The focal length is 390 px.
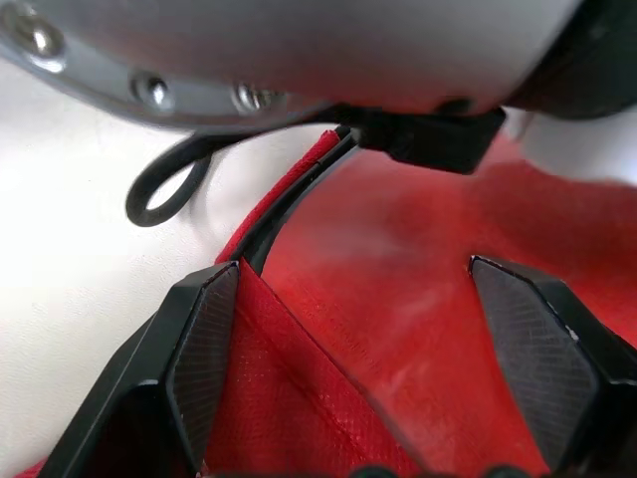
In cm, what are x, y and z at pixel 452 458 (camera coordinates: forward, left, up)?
(8.7, -3.1, -4.9)

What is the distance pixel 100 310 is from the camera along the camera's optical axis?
11.0 centimetres

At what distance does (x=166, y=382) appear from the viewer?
0.060 metres

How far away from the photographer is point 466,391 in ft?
0.304

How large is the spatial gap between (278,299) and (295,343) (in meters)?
0.013

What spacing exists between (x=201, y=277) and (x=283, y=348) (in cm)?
2.7

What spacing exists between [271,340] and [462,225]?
0.201ft

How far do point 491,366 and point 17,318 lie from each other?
0.126 m

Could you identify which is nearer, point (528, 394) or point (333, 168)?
point (528, 394)

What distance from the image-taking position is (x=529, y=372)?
0.251ft

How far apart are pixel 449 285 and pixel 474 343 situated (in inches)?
0.62

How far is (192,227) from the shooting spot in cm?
12.8

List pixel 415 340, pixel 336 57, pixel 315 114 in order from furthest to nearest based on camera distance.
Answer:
pixel 415 340
pixel 315 114
pixel 336 57

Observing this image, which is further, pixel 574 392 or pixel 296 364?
pixel 296 364

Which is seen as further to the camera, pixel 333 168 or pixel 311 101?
pixel 333 168

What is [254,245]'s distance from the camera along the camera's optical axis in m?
0.110

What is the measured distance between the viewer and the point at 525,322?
78 mm

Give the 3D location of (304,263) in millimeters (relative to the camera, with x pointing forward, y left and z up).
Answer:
(109, 2, -7)

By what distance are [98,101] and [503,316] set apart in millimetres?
89

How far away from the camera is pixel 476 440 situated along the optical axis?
0.088 m

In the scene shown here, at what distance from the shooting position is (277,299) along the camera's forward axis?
103mm

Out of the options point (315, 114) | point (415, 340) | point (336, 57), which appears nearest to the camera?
point (336, 57)

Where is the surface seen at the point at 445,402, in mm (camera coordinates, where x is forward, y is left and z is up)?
(92, -31, -39)
